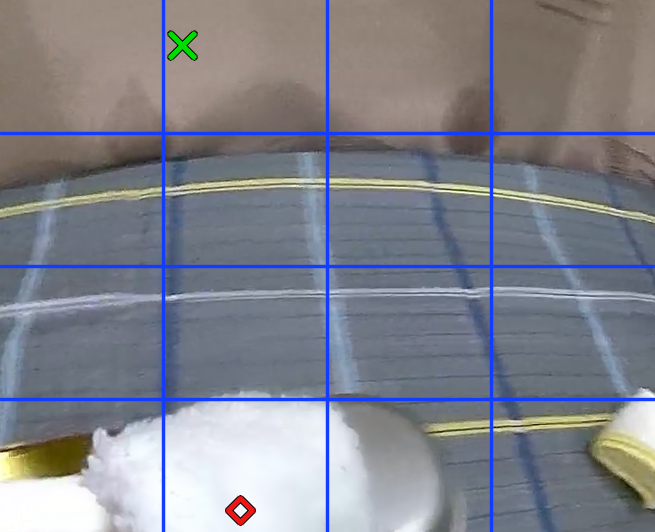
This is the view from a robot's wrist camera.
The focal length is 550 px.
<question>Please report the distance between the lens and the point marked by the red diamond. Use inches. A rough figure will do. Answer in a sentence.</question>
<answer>The point marked by the red diamond sits 4 inches from the camera.</answer>
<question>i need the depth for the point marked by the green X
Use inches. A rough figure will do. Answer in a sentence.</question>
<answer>From the lens, the point marked by the green X is about 15 inches away.</answer>
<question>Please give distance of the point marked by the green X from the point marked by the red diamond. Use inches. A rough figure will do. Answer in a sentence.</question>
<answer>Measured in 3D, the distance from the point marked by the green X to the point marked by the red diamond is 14 inches.</answer>
